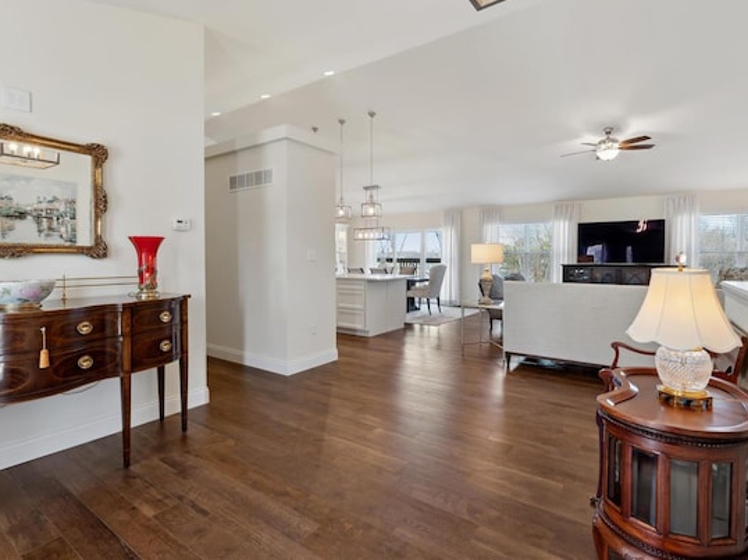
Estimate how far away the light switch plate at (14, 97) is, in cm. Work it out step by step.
Opposite edges: (0, 95), (33, 103)
Actual span ≈ 19.2 cm
Span in the image = √((33 - 0)² + (103 - 95)²) = 34 px
Focal length ≈ 400 px
Distance from the camera = focal length · actual span / span in the image = 400 · 19.2 / 34 = 225.9 cm
